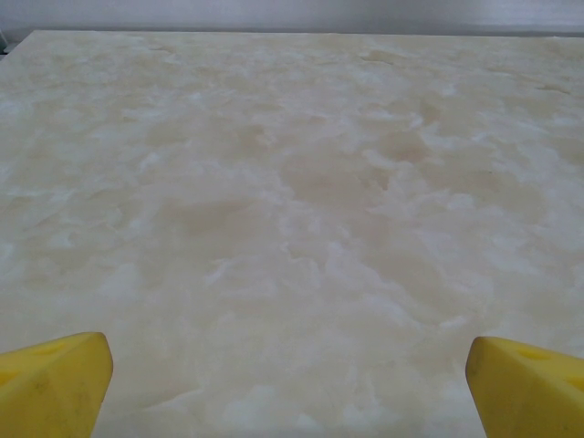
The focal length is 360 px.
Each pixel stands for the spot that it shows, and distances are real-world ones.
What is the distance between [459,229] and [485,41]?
289mm

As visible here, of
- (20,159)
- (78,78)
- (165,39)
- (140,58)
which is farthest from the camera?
(165,39)

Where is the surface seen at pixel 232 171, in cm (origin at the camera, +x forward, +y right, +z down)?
(23.9, -3.6, -3.4)

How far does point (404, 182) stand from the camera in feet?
0.769

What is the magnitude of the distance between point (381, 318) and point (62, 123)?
10.59 inches

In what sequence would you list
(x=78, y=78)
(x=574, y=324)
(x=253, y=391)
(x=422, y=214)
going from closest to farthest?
(x=253, y=391), (x=574, y=324), (x=422, y=214), (x=78, y=78)

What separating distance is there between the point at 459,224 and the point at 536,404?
15.6 centimetres

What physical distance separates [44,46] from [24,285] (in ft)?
0.973

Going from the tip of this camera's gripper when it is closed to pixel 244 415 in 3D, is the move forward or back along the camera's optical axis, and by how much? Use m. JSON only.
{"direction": "forward", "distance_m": 0.049}

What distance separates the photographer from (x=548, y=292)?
182 millimetres

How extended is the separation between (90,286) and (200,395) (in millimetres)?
82

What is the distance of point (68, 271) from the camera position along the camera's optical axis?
0.187 meters

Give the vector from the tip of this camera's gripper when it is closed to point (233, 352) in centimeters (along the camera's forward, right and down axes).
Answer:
(6.6, -2.4, 2.4)

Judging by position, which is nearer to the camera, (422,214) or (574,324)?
(574,324)

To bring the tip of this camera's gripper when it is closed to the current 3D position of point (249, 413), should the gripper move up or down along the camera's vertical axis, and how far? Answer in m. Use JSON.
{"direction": "down", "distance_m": 0.043}

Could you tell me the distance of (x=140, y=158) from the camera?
24.7 cm

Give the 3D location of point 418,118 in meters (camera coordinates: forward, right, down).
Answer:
(0.285, 0.106, -0.083)

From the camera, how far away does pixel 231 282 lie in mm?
184

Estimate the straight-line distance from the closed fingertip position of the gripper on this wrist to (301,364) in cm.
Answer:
7.0

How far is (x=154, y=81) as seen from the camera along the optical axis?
316 mm

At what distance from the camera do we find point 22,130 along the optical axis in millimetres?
265

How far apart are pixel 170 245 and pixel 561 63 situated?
41.0cm

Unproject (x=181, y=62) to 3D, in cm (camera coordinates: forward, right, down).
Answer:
(34.0, -10.0, -15.2)

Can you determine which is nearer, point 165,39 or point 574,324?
point 574,324

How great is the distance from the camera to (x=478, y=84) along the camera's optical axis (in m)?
0.323

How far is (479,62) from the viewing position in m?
0.351

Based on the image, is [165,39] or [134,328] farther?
[165,39]
